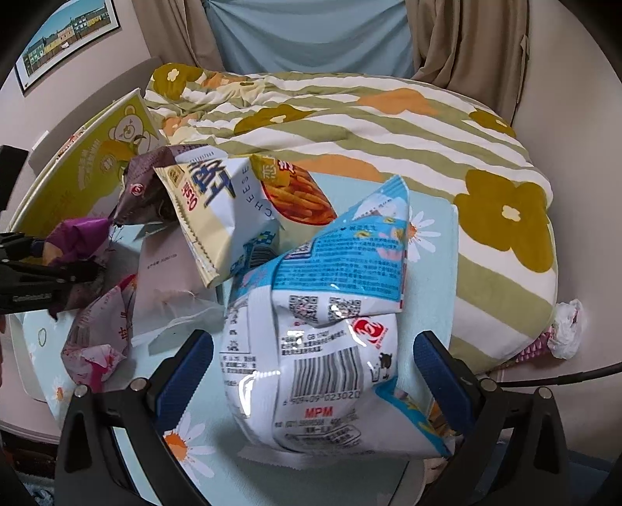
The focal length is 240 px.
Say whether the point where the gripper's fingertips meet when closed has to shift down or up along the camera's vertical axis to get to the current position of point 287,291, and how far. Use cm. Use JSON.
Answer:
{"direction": "up", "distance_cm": 2.7}

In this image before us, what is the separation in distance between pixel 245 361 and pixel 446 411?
0.268ft

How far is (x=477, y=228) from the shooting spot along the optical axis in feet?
1.194

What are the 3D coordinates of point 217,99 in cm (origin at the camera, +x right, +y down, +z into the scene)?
(-39.9, -71.1, 78.5)

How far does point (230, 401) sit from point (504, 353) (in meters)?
0.476

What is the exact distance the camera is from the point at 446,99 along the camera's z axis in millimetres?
604

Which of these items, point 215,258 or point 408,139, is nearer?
point 215,258

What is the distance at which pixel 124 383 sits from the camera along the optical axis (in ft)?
0.437

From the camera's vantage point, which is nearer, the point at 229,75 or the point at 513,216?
the point at 513,216

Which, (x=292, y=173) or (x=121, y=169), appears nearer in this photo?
(x=292, y=173)

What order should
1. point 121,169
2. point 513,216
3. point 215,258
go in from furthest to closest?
point 513,216
point 121,169
point 215,258

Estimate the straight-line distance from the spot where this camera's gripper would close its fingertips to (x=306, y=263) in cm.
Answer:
5.3

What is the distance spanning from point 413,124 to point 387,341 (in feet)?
2.254

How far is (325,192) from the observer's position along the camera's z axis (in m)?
0.204

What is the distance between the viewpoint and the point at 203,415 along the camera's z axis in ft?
0.400

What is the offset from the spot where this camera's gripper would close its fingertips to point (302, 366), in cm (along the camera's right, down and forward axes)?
(-0.4, -0.1, -5.2)

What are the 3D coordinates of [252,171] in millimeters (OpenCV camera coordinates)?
(-30, -48, 113)

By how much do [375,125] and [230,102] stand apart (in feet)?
2.026

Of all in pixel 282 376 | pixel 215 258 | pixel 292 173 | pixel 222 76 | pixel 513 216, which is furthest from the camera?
pixel 222 76

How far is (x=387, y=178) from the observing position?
17.89 inches

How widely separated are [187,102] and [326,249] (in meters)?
1.189

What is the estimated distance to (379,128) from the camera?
54.8cm

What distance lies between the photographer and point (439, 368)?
0.081 metres

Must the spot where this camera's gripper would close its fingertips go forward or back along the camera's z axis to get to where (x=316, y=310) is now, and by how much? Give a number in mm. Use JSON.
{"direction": "back", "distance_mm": 48}

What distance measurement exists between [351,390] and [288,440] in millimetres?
31

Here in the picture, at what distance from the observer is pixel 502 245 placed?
0.333 metres

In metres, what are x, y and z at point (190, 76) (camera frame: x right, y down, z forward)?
(-0.574, -0.903, 0.762)
